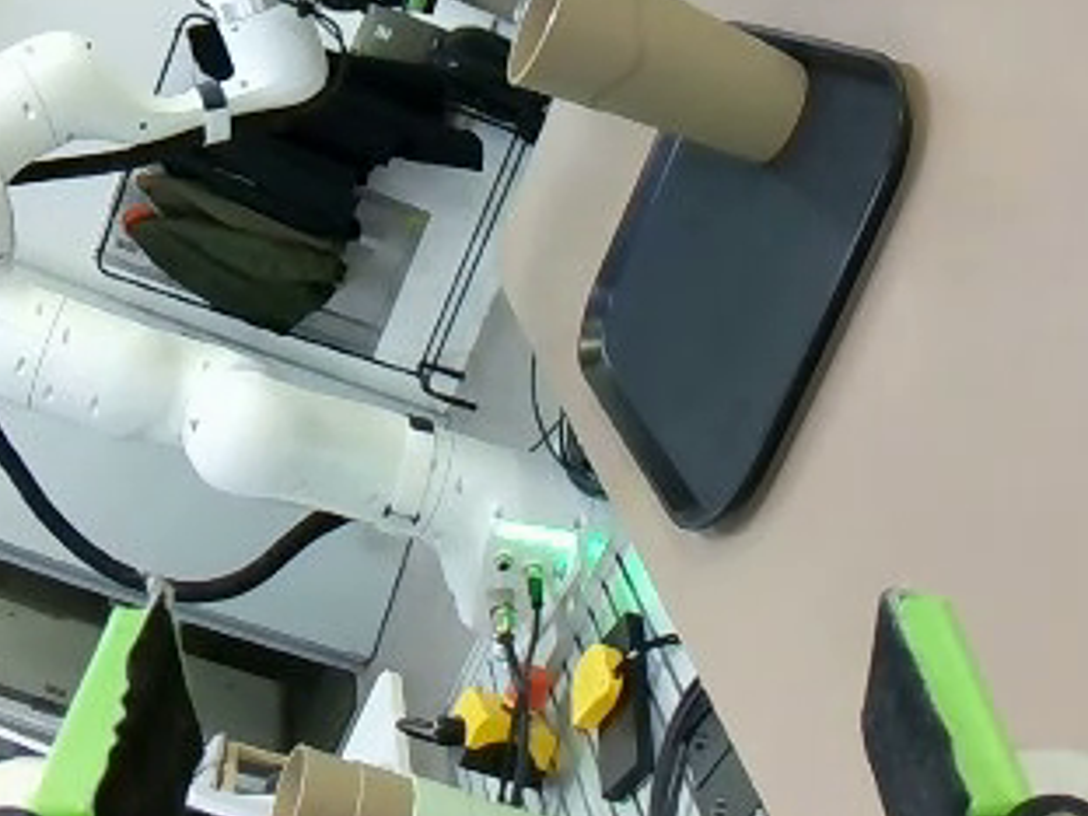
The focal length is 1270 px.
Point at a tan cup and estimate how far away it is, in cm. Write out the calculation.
Pixel: (610, 40)
Edges: (642, 119), (682, 0)
Size in pixels = sqrt((682 - 642)^2 + (119 - 0)^2) = 126 px
Physical size ≈ 6.9 cm
Distance = focal length * physical size / size in pixels = 1270 * 6.9 / 126 = 69.5 cm
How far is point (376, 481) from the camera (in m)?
1.12
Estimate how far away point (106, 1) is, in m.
4.35
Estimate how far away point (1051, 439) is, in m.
0.41
